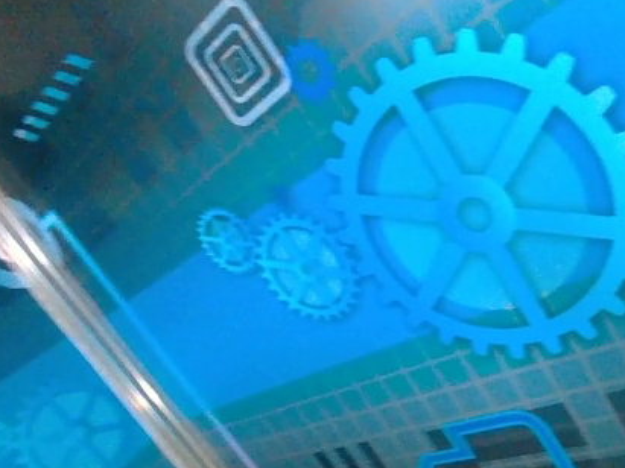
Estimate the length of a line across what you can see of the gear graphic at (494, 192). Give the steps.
Real span ≈ 26.0 cm
Endpoints: (366, 91), (618, 289)
Span in the image = √((618 − 366)² + (289 − 91)²) = 320 px
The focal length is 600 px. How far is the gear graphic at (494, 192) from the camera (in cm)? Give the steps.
Depth = focal length × real span / span in the image = 600 × 26.0 / 320 = 48.8 cm
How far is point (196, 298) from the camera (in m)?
0.731
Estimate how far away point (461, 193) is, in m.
0.497
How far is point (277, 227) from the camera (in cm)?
61.0
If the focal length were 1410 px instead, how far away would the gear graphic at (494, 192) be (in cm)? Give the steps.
Depth = focal length × real span / span in the image = 1410 × 26.0 / 320 = 114.6 cm
